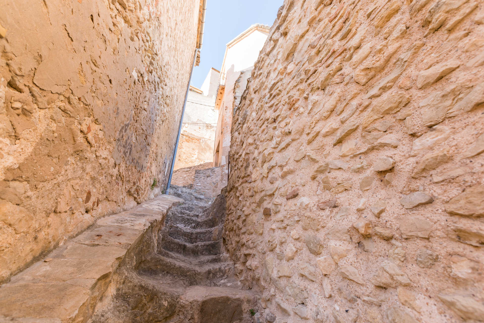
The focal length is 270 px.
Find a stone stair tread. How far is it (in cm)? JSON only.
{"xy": [183, 264], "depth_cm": 293.0}
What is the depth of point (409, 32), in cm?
189.7
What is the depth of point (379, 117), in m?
1.922
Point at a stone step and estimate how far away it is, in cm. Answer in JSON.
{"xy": [185, 270], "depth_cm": 284.0}
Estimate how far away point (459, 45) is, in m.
1.689
